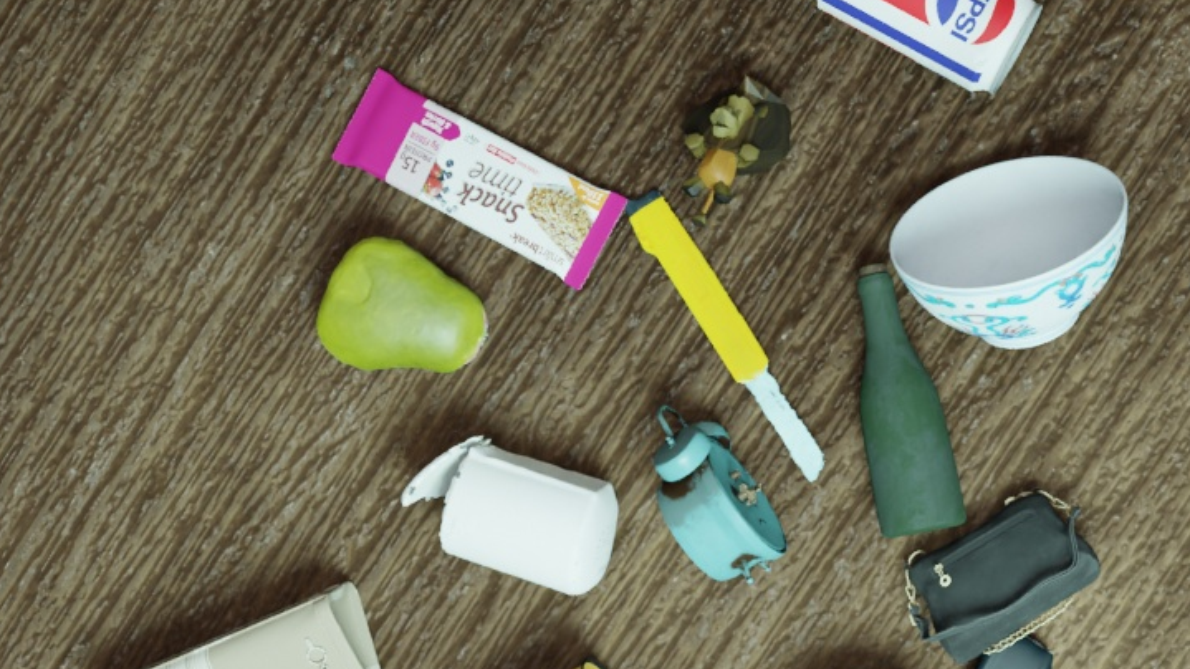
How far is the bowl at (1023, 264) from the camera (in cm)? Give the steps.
Edge pixels: (888, 247), (1123, 247)
True size ≈ 14.6 cm
Size in the image = 1123 - 888 = 235 px
Focal length ≈ 1520 px
Distance from the camera = focal length × true size / size in the image = 1520 × 14.6 / 235 = 94.4 cm
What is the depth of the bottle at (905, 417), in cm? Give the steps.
Edge pixels: (871, 264), (926, 534)
True size ≈ 17.6 cm
Size in the image = √((926 - 871)² + (534 - 264)²) = 276 px
Distance from the camera = focal length × true size / size in the image = 1520 × 17.6 / 276 = 96.9 cm
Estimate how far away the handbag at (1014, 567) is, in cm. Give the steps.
Edge pixels: (909, 613), (1078, 514)
True size ≈ 12.4 cm
Size in the image = √((1078 - 909)² + (613 - 514)²) = 196 px
Distance from the camera = focal length × true size / size in the image = 1520 × 12.4 / 196 = 96.2 cm
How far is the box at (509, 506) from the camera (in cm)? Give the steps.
Edge pixels: (405, 487), (610, 560)
True size ≈ 14.1 cm
Size in the image = √((610 - 405)² + (560 - 487)²) = 218 px
Distance from the camera = focal length × true size / size in the image = 1520 × 14.1 / 218 = 98.3 cm
